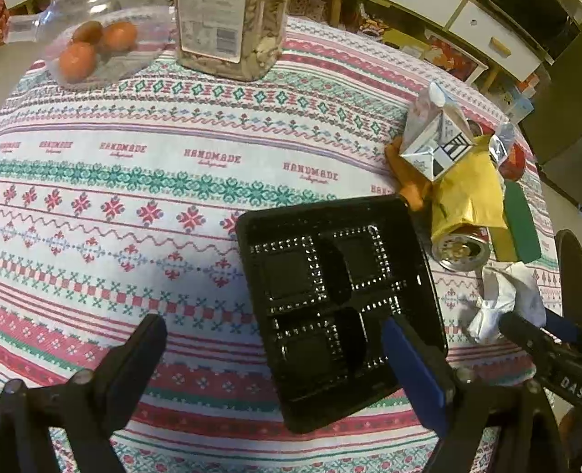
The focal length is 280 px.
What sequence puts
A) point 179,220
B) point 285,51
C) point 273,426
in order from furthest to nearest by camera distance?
point 285,51 → point 179,220 → point 273,426

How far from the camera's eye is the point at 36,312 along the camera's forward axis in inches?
4.78

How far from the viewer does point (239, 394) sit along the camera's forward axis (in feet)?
0.457

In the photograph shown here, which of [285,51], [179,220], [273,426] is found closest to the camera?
[273,426]

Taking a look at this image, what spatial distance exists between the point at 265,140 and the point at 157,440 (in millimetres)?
213

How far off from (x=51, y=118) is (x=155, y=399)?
0.810 ft

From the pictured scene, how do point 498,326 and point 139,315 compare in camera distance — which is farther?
point 498,326

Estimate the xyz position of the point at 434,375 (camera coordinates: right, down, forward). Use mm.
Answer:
(44, 41, 69)

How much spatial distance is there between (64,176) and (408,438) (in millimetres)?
321

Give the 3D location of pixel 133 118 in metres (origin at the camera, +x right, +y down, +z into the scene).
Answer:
(-0.122, -0.094, 0.180)

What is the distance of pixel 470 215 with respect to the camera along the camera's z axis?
0.155 m

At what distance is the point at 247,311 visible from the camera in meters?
0.157

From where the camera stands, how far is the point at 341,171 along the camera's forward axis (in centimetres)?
20.4

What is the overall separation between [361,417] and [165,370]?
12.7 centimetres

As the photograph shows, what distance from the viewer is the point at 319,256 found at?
173 mm

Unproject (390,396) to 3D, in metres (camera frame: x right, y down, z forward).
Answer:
(0.070, 0.109, 0.161)

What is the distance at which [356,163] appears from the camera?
0.696 ft

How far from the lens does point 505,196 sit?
0.704 feet

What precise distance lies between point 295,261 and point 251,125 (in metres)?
0.109

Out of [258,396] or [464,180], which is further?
[464,180]

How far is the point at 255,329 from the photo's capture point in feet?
0.506

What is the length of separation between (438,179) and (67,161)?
0.276 meters

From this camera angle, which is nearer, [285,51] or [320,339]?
[320,339]
